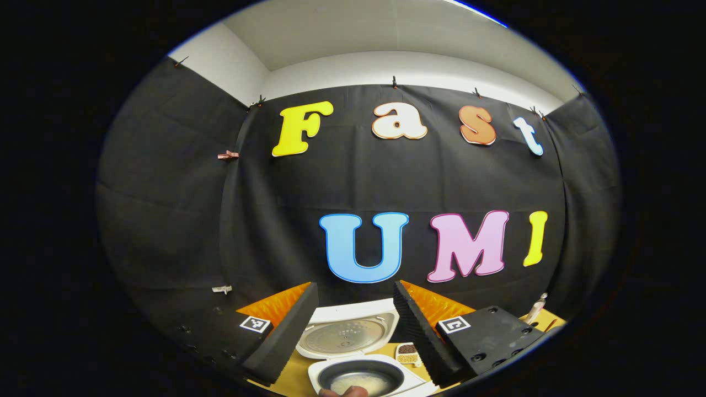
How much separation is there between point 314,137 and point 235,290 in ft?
3.00

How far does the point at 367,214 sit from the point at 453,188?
13.67 inches

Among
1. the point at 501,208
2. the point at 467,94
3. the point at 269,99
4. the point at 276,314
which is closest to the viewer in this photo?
the point at 276,314

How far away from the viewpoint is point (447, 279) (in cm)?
52.9

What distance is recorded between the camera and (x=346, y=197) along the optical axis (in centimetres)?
65.0

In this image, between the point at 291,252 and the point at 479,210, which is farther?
the point at 291,252

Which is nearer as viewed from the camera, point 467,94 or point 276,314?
point 276,314

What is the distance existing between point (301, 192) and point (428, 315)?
25.94 inches

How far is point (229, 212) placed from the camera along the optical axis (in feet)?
2.26

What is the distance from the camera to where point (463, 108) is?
0.62m

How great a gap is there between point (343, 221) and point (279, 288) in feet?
1.43

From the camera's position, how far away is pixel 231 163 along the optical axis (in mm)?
743

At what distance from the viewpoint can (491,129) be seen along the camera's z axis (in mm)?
572

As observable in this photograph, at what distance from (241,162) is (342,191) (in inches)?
22.15

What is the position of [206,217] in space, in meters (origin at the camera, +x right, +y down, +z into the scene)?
(-0.684, 0.079, 0.604)

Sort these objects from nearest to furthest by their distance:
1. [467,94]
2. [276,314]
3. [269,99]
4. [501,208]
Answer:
[276,314]
[501,208]
[467,94]
[269,99]

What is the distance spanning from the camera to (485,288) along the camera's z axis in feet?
1.50

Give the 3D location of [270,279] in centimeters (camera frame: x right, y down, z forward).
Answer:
(-35.6, 37.4, 63.3)

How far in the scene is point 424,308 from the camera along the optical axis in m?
0.09

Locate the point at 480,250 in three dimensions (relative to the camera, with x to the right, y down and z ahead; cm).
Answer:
(47.8, 20.5, 51.4)

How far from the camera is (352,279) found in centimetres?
59.3

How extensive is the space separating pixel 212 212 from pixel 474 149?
1.22 m

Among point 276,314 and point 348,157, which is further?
point 348,157
